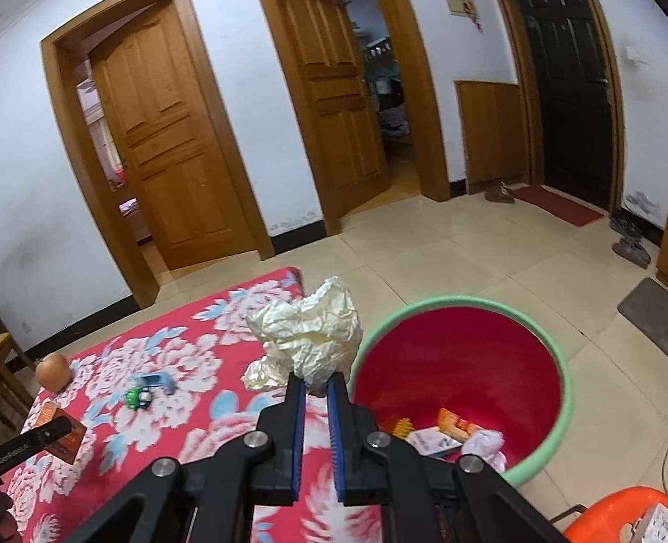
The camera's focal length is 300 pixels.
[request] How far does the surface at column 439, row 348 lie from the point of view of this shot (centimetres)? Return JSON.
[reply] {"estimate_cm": 38.1}
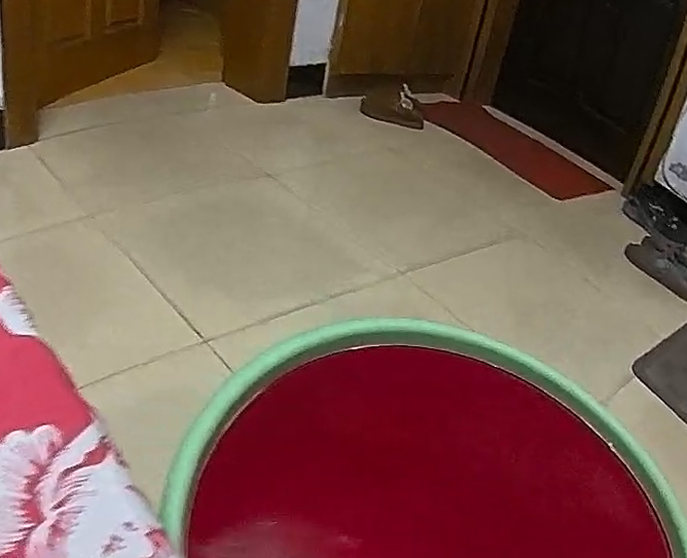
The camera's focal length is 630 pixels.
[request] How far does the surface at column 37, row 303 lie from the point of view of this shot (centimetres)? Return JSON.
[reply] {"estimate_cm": 108.1}
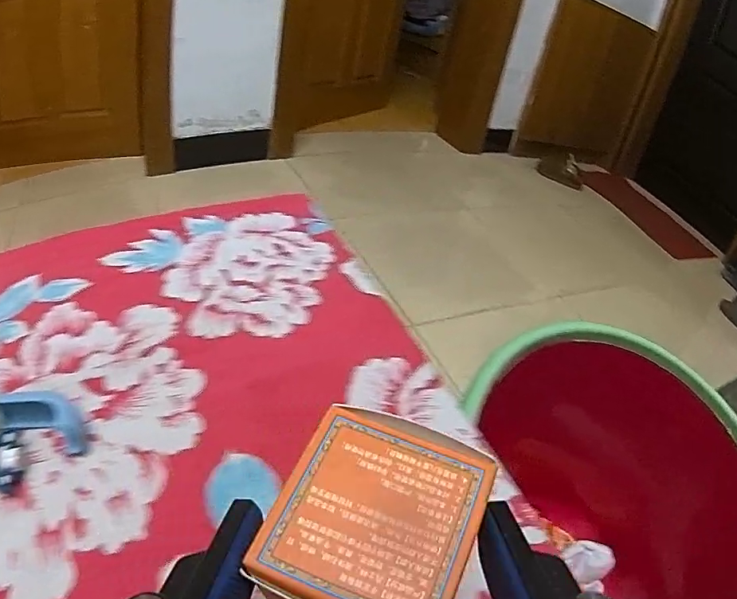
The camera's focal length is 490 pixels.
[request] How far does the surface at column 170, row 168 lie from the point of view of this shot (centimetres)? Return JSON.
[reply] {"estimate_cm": 160.0}
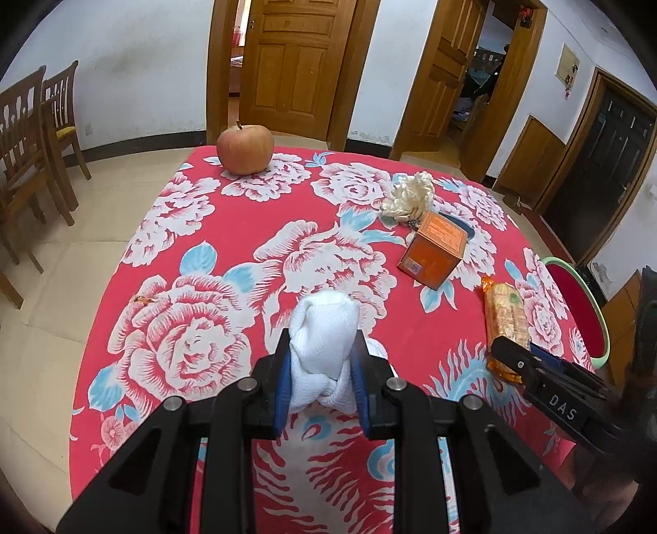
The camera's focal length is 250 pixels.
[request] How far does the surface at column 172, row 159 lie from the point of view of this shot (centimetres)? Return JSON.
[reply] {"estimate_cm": 133.1}
